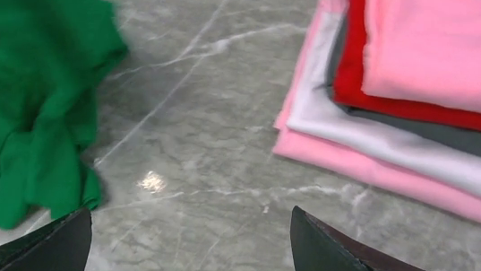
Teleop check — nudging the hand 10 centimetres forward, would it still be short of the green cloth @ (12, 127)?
yes
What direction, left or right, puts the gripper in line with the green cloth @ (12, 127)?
left
